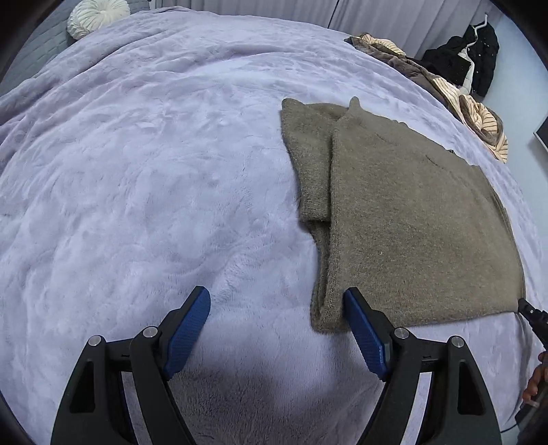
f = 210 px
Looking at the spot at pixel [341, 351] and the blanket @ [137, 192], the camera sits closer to the spot at pixel [341, 351].
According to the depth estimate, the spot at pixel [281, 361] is 99 millimeters from the camera.
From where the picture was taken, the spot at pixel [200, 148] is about 166 millimeters away.
